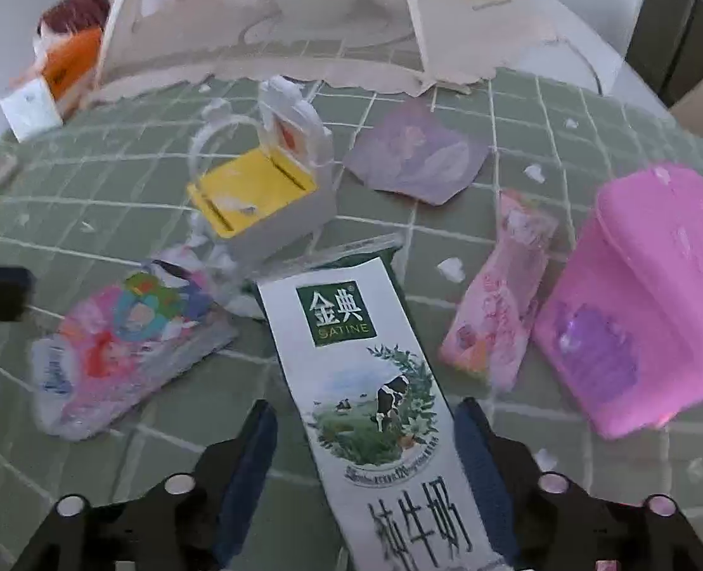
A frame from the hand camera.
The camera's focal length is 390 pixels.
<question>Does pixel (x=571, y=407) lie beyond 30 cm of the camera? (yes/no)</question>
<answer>no</answer>
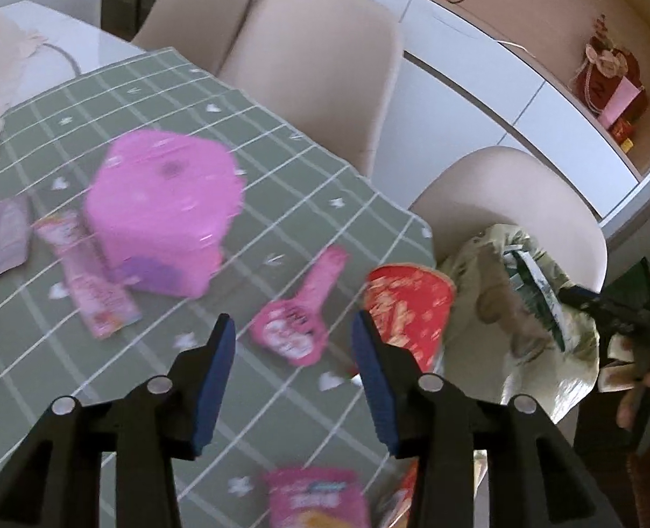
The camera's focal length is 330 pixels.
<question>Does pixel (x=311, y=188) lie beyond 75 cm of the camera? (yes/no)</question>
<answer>no</answer>
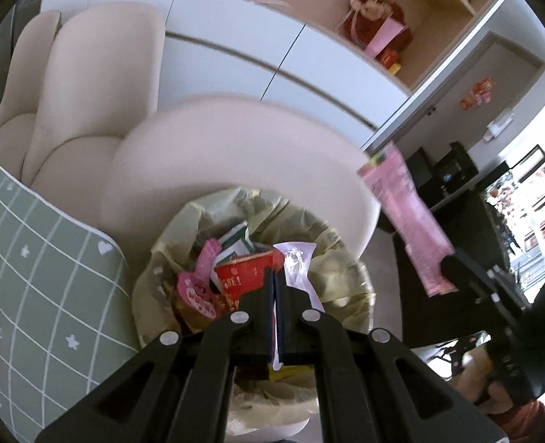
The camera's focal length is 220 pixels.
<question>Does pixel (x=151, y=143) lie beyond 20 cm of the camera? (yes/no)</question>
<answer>no</answer>
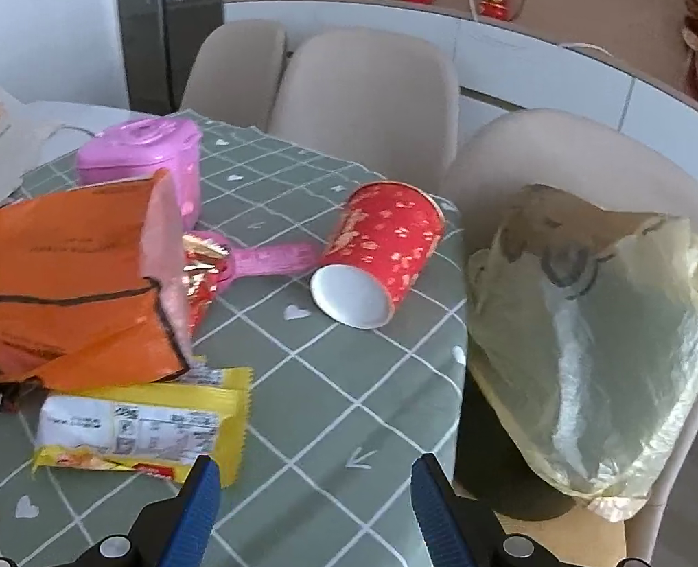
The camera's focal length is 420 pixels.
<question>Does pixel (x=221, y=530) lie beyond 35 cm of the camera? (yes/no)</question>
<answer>no</answer>
